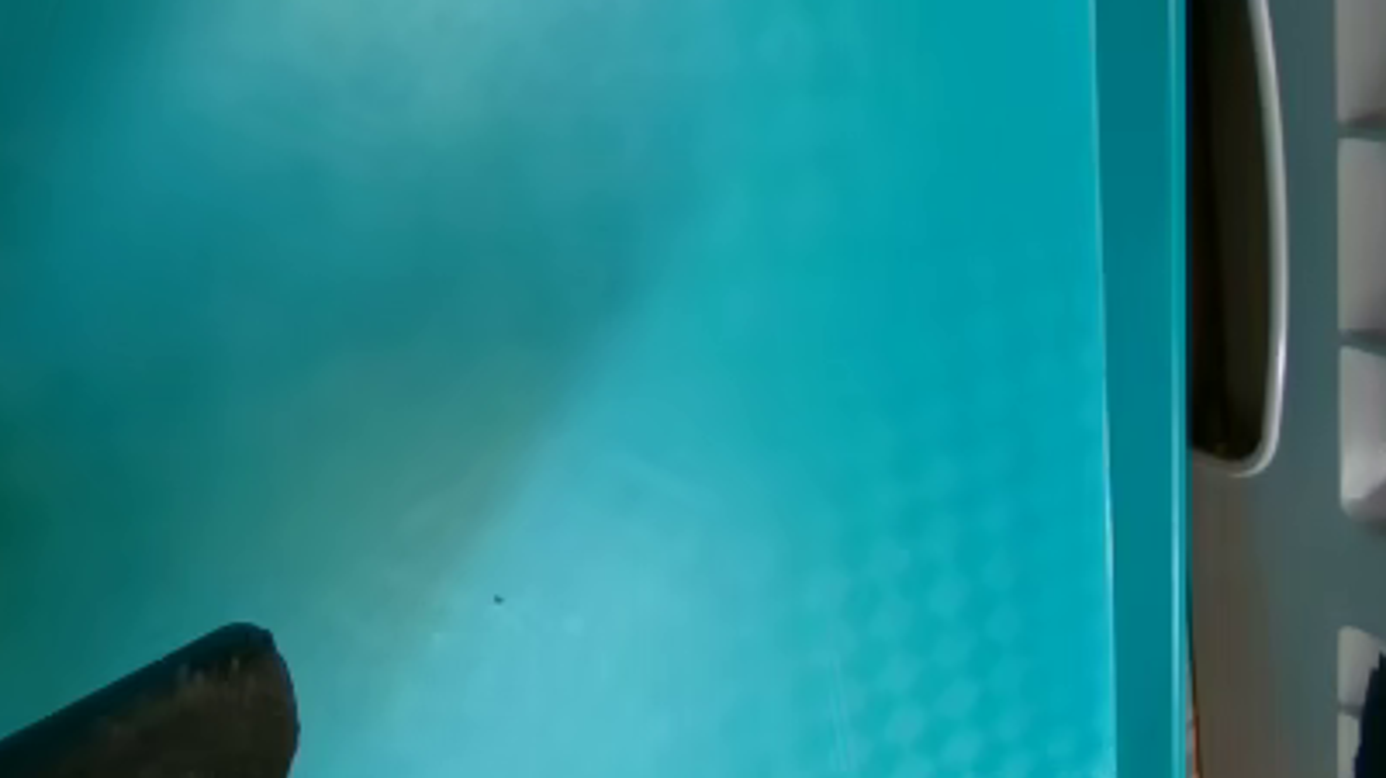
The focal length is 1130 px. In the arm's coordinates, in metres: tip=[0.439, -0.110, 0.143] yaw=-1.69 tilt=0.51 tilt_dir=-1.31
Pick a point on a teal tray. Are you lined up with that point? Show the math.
Teal tray: pixel (454, 74)
Going straight down, the gripper lands at: (480, 282)
Offset right in the image ≈ -0.002 m
Offset up in the image ≈ 0.040 m
Image right, in the arm's axes = (cos(yaw), sin(yaw)) = (cos(-1.69), sin(-1.69)) = (-0.119, -0.993)
Image up, in the arm's axes = (-sin(yaw), cos(yaw)) = (0.993, -0.119)
Move = offset right × image right + offset up × image up = -0.002 × (-0.119, -0.993) + 0.040 × (0.993, -0.119) = (0.040, -0.003) m
Target = tip + move = (0.439, -0.110) + (0.040, -0.003) = (0.479, -0.113) m
Distance to move = √(0.040² + (-0.003)²) = 0.040 m
Lined up (within 0.02 m)? 0.040 ≥ 0.02, so no
